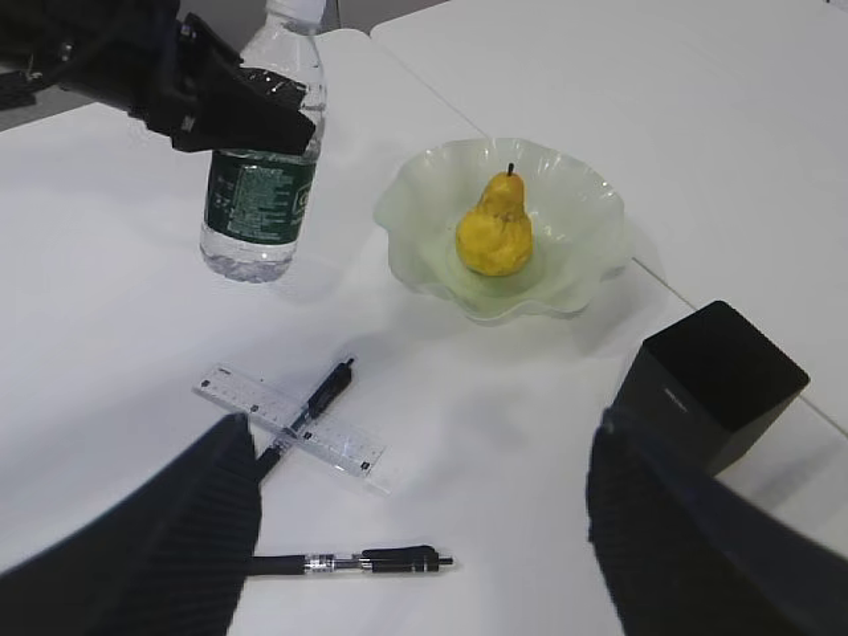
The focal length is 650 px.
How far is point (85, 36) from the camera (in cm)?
28.9
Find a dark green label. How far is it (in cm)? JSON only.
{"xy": [257, 198], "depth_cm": 37.1}
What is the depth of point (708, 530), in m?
0.08
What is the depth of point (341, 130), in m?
0.72
